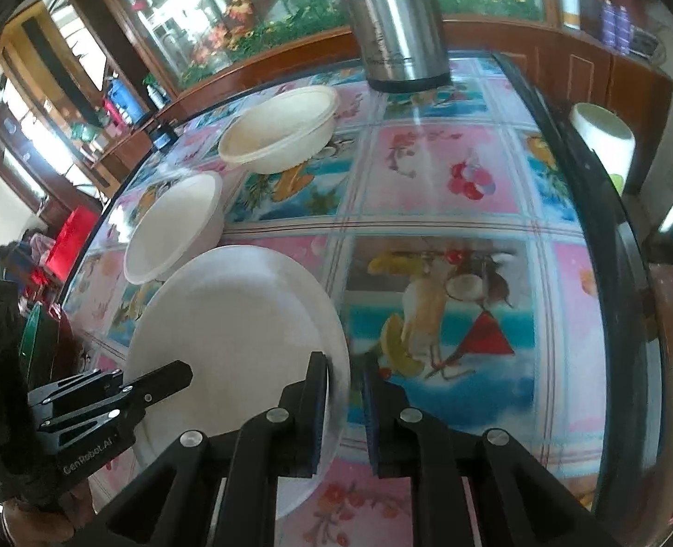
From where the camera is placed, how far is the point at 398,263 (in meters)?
0.187

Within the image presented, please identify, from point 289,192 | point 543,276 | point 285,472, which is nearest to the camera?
point 285,472

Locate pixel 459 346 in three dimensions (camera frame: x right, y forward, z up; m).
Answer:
(0.069, 0.146, -0.040)

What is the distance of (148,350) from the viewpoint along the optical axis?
0.151 metres

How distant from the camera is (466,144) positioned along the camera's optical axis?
22.9cm

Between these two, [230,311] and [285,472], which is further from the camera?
[230,311]

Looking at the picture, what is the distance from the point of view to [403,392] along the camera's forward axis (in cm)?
8.9

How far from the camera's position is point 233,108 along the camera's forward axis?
0.490 metres

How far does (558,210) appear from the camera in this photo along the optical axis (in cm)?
16.5

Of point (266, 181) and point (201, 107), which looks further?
point (201, 107)

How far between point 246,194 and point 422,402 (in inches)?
10.17

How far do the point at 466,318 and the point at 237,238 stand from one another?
0.670 feet

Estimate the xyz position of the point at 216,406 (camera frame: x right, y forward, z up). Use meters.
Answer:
(-0.072, 0.147, -0.078)

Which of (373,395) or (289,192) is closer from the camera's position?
(373,395)

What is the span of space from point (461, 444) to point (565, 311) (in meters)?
0.126

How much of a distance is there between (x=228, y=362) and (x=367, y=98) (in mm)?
355

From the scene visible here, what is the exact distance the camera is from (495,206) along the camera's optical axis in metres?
0.185

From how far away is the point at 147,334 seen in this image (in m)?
0.153

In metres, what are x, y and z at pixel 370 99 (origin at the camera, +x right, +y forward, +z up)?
(0.043, 0.328, 0.231)

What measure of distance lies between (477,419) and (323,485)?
91mm

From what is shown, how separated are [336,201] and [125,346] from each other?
262mm

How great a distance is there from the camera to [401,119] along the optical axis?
0.919 feet

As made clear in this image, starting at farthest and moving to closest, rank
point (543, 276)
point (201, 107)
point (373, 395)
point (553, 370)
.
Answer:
point (201, 107) → point (543, 276) → point (553, 370) → point (373, 395)
